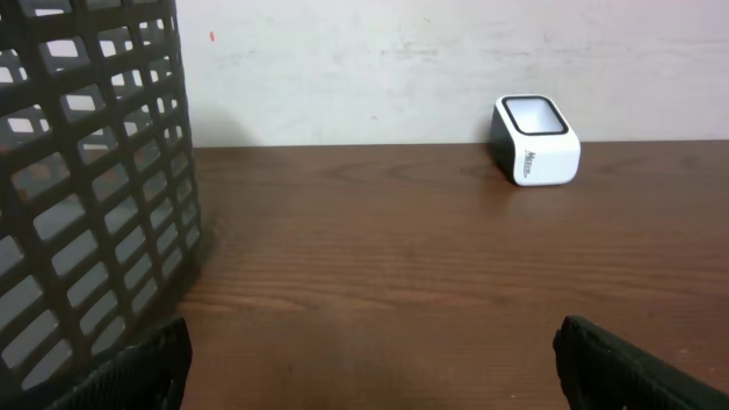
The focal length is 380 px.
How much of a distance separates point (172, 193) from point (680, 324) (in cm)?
42.3

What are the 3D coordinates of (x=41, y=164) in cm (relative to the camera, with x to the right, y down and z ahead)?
(-16.0, -2.0, 18.6)

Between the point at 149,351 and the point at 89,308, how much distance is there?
182 mm

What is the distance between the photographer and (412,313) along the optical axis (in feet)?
1.057

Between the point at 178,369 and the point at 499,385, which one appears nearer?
the point at 178,369

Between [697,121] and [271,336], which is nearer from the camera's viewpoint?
[271,336]

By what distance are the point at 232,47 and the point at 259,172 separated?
0.617 feet

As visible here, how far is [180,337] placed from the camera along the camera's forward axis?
9.5 centimetres

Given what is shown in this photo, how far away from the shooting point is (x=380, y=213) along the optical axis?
453 millimetres

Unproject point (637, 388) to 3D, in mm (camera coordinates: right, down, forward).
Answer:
(47, 32, 64)

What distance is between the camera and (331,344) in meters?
0.297

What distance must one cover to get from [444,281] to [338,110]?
0.350 meters

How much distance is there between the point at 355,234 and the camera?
41.7cm

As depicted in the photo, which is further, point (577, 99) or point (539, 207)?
point (577, 99)

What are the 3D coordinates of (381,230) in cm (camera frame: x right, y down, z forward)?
(1.9, 2.8, 42.3)

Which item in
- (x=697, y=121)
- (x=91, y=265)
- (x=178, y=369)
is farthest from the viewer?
(x=697, y=121)

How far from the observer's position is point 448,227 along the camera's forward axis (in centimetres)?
42.7

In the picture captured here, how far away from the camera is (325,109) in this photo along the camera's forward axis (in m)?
0.597

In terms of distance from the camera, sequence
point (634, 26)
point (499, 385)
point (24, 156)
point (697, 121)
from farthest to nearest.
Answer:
1. point (697, 121)
2. point (634, 26)
3. point (499, 385)
4. point (24, 156)

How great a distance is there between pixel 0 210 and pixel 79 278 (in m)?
0.061

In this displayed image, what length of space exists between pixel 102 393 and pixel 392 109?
56.5 centimetres

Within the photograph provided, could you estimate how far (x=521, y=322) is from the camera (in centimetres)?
31.0

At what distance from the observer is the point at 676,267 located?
0.361 m
